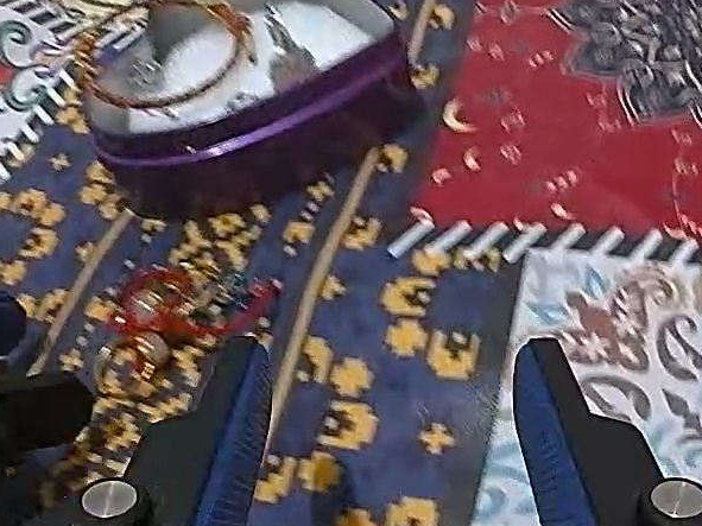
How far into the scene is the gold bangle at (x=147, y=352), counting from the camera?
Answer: 18.4 centimeters.
